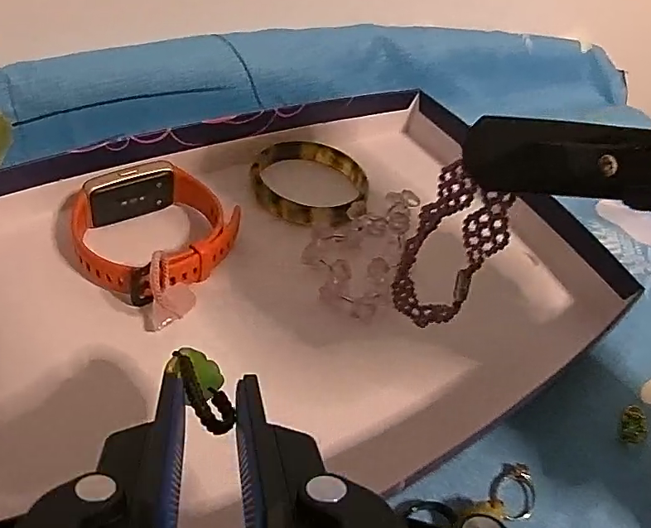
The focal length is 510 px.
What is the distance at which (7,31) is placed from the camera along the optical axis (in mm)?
221

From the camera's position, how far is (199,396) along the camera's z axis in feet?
0.405

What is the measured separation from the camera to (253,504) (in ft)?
0.261

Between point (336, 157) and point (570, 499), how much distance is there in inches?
8.12

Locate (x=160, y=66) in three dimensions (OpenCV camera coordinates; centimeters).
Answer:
(-9.3, -11.8, 27.4)

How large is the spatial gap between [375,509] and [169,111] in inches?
10.48

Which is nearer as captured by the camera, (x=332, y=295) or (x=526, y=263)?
(x=332, y=295)

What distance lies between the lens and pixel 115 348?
6.85 inches

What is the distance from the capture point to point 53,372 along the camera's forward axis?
0.160 meters

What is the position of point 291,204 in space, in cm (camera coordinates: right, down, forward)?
(-1.6, -2.8, 23.8)

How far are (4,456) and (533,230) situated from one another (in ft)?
0.892

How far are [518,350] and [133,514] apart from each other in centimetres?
18.8

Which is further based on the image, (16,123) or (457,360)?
(16,123)

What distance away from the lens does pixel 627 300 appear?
0.723 ft

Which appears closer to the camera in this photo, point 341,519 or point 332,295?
point 341,519

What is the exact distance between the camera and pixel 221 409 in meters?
0.126

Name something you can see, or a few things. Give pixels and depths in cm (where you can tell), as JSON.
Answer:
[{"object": "white tray", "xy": [3, 326], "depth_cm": 16.6}, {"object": "dark beaded bracelet", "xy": [441, 243]}, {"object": "green charm", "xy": [202, 367], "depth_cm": 12.8}]

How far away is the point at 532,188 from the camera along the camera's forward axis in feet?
0.417
